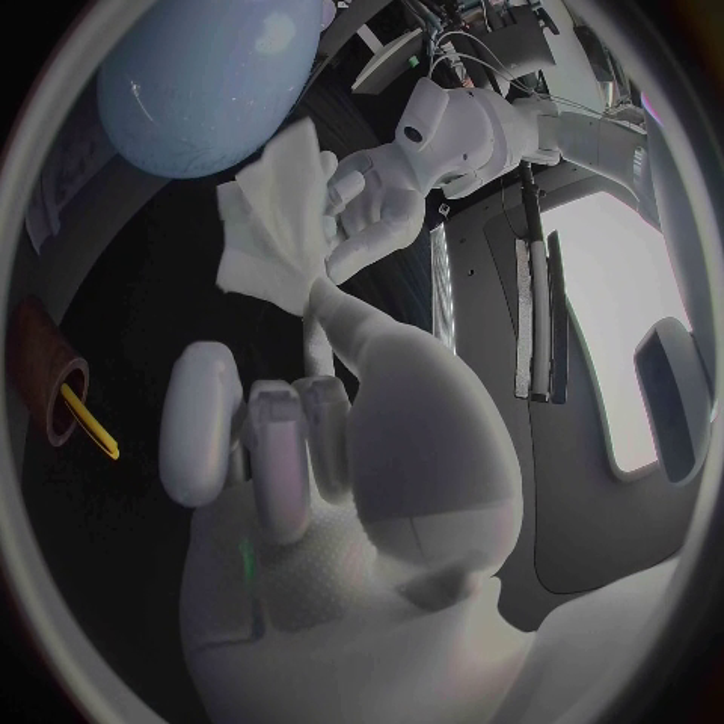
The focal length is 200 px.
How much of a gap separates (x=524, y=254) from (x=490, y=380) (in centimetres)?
100.7

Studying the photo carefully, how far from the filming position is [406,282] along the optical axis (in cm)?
145.1

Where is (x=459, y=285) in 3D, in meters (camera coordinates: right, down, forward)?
(1.005, -0.595, 1.787)

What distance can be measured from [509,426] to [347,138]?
202.2 centimetres

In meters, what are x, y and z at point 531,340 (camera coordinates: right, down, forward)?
(0.436, -0.043, 0.394)

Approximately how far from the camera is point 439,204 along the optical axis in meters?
2.31

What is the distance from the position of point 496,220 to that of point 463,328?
4.130 feet

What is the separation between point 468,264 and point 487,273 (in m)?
0.27

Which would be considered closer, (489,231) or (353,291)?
(353,291)

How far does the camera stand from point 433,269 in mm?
1974

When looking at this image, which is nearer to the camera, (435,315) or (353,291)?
(353,291)

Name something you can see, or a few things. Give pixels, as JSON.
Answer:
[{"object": "mask", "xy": [279, 198]}, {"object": "balloon", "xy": [211, 77]}, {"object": "brown cylinder", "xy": [42, 376]}]

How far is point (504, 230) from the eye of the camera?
164.4 centimetres

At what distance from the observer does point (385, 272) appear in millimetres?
1241

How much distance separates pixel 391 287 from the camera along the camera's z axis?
127.2 cm

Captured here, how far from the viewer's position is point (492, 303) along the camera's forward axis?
4.815ft

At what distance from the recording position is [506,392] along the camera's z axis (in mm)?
1134
